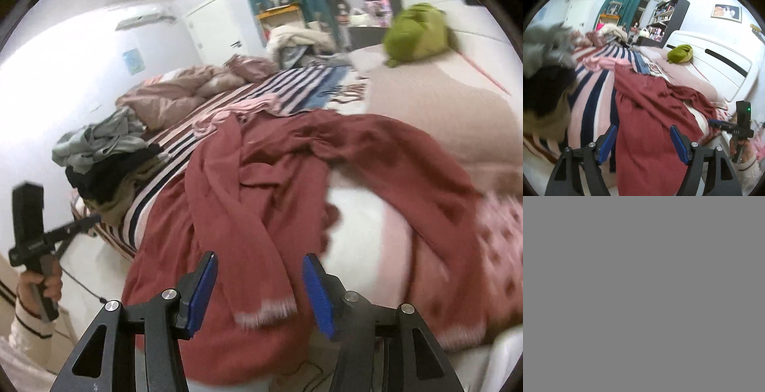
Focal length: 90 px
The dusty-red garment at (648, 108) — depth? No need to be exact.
0.27 metres

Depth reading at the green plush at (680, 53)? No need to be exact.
0.74 metres

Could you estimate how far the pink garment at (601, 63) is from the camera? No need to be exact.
0.44 metres

